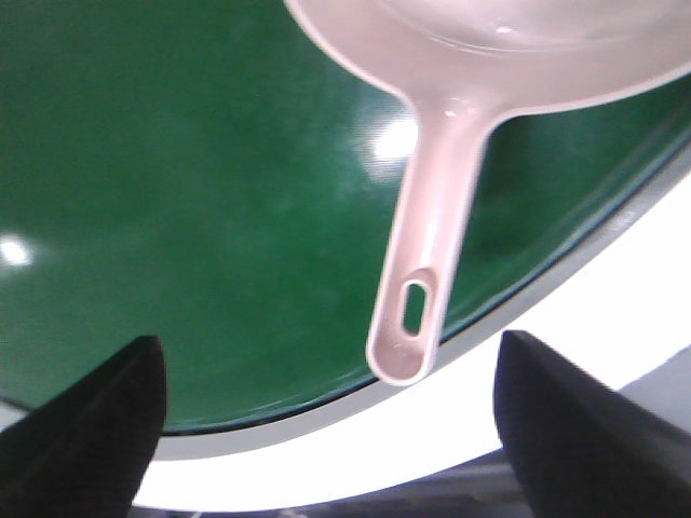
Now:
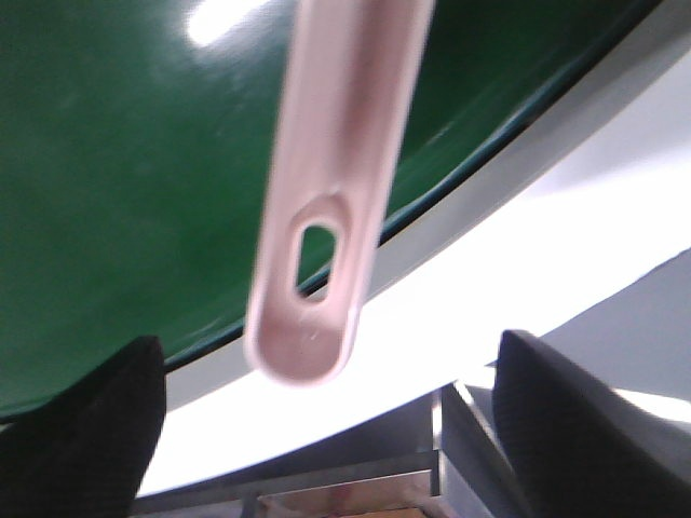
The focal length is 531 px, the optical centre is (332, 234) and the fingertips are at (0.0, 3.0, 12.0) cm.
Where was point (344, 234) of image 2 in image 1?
[431, 292]
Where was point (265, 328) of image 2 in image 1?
[380, 342]
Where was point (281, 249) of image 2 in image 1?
[393, 294]
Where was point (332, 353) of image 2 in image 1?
[417, 366]
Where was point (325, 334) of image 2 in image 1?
[414, 355]
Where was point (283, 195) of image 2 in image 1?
[396, 261]
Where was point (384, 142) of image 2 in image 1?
[448, 240]
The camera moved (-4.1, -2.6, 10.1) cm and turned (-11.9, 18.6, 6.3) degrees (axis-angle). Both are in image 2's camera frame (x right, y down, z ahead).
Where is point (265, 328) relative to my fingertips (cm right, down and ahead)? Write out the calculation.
Match in image 1: (380, 342)
Lens distortion: small
With the camera's turn undone = (380, 342) rotated by (11.9, -18.6, -6.3) degrees = (211, 234)
Disparity in y = 234 - 328 = -94 px
Pixels from centre = 234 - 234 = 0 px
Depth = (focal length * move down - pixels from centre * move ahead) / disparity = (531 * (-2.6) - 0 * 10.1) / (-94) = (-1380.6 - 0) / (-94) = -1380.6 / (-94) = 14.7 cm
Right of the camera = (x - centre x) * depth / focal length = (265 - 332) * 14.7 / 531 = -1.9 cm
Down from the camera = (y - centre y) * depth / focal length = (328 - 234) * 14.7 / 531 = 2.6 cm
From the fingertips = (right, down, depth) - fingertips = (-1.9, 2.6, 14.7) - (0.0, 3.0, 12.0) = (-1.9, -0.4, 2.7) cm
Between the fingers? no
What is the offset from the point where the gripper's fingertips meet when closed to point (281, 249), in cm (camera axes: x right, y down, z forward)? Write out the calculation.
Match in image 1: (393, 294)
Lens distortion: small
With the camera's turn undone = (393, 294) rotated by (11.9, -18.6, -6.3) degrees = (219, 185)
Disparity in y = 185 - 249 = -64 px
Pixels from centre = 185 - 234 = -49 px
Depth = (focal length * move down - pixels from centre * move ahead) / disparity = (531 * (-2.6) - (-49) * 10.1) / (-64) = (-1380.6 - (-494.9)) / (-64) = -885.7 / (-64) = 13.8 cm
Right of the camera = (x - centre x) * depth / focal length = (281 - 332) * 13.8 / 531 = -1.3 cm
Down from the camera = (y - centre y) * depth / focal length = (249 - 234) * 13.8 / 531 = 0.4 cm
From the fingertips = (right, down, depth) - fingertips = (-1.3, 0.4, 13.8) - (0.0, 3.0, 12.0) = (-1.3, -2.6, 1.8) cm
Between the fingers? no
